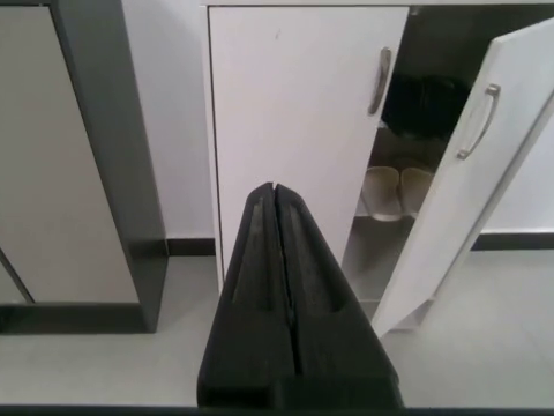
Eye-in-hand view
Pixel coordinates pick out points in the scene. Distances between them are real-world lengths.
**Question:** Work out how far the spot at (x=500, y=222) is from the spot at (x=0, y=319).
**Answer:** Roughly 1435 mm in a straight line.

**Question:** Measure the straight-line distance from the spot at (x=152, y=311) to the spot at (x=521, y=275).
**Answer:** That's roughly 1058 mm.

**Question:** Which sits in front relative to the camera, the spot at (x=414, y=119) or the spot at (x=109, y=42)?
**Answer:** The spot at (x=109, y=42) is nearer the lens.

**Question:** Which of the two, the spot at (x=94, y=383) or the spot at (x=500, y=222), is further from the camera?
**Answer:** The spot at (x=500, y=222), it's more distant.

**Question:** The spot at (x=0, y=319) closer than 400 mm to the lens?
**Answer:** no

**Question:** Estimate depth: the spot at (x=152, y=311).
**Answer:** Its depth is about 928 mm.

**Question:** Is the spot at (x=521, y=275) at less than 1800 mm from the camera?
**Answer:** yes

